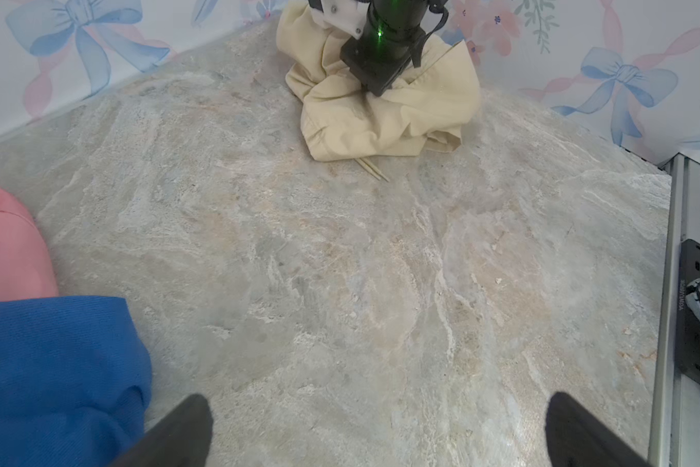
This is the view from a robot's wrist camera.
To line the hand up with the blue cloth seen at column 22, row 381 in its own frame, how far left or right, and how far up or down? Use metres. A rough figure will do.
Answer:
0.22 metres left, 0.10 metres down
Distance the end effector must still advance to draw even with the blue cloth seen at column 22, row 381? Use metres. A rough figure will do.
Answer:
approx. 0.09 metres
